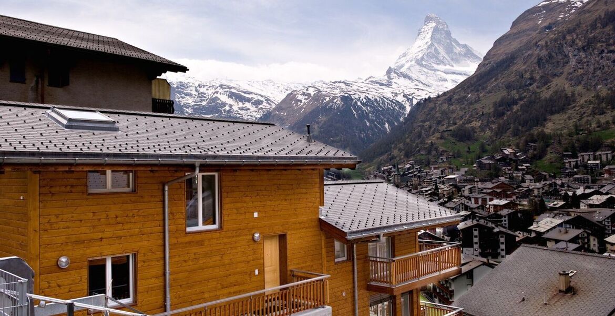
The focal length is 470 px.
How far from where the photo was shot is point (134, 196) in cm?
1059

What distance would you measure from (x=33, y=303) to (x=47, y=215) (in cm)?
358

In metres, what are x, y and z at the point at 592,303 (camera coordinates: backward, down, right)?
(-28.20, 8.79, 17.22)

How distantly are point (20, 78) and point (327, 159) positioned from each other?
39.1 feet

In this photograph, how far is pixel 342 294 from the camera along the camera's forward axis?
1550cm

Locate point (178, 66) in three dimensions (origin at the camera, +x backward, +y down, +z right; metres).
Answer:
(-22.05, -4.31, -6.08)

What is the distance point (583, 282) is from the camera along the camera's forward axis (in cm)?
3025

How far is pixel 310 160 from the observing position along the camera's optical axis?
1315cm

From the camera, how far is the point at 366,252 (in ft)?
54.5

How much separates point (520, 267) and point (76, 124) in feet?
110

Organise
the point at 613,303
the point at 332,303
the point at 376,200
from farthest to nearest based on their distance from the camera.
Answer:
1. the point at 613,303
2. the point at 376,200
3. the point at 332,303

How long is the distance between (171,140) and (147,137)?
0.56 metres

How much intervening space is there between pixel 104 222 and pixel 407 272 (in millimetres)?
10484

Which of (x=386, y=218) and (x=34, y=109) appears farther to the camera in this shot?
(x=386, y=218)

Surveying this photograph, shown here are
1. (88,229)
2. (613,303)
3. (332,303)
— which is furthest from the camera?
(613,303)

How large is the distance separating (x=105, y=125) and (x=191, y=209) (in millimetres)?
2895

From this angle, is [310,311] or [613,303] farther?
[613,303]

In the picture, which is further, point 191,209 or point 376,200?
point 376,200

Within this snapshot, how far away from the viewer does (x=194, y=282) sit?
37.6 feet

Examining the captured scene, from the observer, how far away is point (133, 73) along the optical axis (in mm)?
20719

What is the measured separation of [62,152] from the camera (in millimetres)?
8859

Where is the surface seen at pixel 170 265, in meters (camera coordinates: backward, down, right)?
(-11.06, 2.54, -3.26)

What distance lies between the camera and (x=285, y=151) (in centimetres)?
1302
